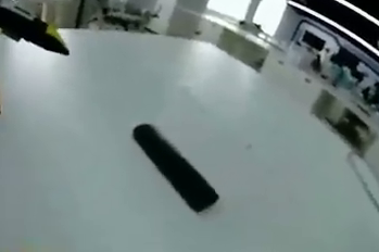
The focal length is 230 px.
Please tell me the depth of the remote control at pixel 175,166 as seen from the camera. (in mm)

292

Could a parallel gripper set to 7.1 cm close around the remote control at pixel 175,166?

yes

